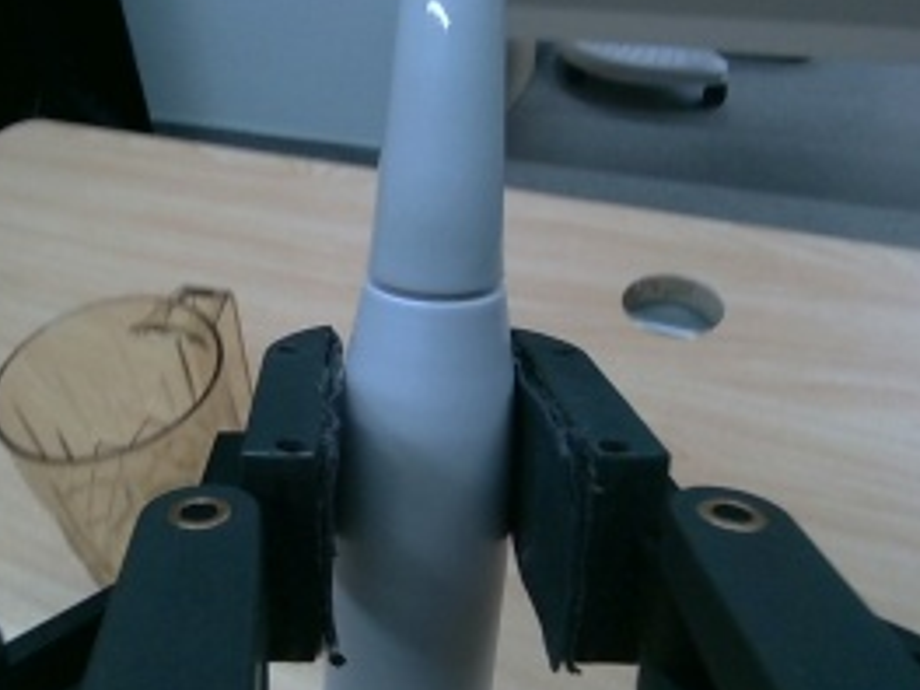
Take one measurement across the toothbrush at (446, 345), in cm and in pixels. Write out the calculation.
Actual size: about 1.8 cm
Endpoints: (351, 339), (509, 349)
Size in the image = sqrt((509 - 351)^2 + (349 - 339)^2) = 158 px
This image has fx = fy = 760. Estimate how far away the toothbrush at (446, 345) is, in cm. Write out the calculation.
Depth = focal length * actual size / size in the image = 760 * 1.8 / 158 = 8.7 cm
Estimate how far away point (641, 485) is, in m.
0.073
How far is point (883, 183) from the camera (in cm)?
136.8
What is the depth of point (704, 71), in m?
1.582
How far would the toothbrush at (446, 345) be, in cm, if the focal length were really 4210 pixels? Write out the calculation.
Depth = focal length * actual size / size in the image = 4210 * 1.8 / 158 = 48.0 cm
